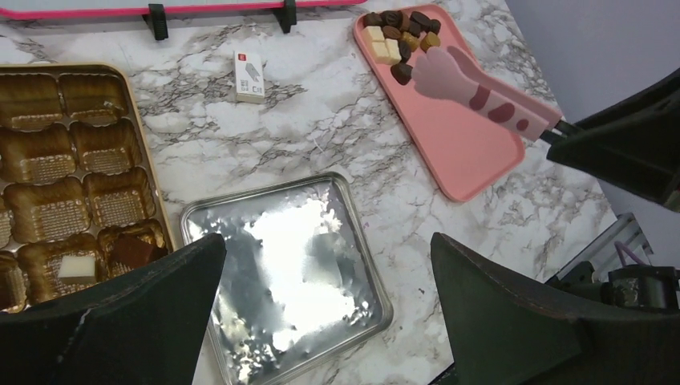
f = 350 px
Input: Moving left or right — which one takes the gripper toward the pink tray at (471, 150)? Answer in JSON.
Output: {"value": "right"}
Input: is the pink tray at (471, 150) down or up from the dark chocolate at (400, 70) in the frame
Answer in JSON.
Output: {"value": "down"}
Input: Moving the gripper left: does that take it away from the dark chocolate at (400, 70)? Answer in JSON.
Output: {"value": true}
